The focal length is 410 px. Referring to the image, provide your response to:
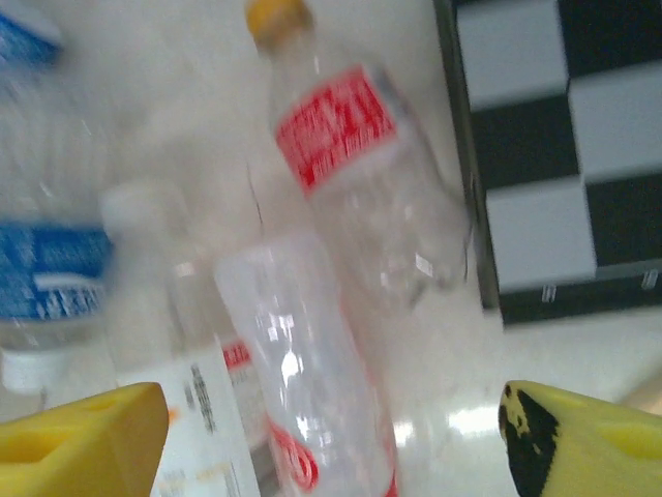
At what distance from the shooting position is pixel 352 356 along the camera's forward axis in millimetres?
191

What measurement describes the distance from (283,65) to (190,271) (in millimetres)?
130

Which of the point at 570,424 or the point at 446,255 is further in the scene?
the point at 446,255

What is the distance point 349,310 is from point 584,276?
0.11m

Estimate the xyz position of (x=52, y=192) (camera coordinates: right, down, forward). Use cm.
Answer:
(-17.1, -3.6, 25.2)

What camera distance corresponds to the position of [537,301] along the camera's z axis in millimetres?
177

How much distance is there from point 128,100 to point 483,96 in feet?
0.66

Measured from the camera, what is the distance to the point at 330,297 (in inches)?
7.35

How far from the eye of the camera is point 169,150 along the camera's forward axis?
23.9 cm

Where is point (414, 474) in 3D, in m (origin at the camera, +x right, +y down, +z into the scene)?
(0.049, 0.125, 0.224)

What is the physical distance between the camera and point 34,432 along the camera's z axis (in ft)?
0.23

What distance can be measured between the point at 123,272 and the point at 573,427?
0.23 m

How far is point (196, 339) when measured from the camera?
23.9cm

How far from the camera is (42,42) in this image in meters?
0.22

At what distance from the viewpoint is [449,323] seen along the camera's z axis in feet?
0.71

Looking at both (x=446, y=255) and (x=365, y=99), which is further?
(x=446, y=255)
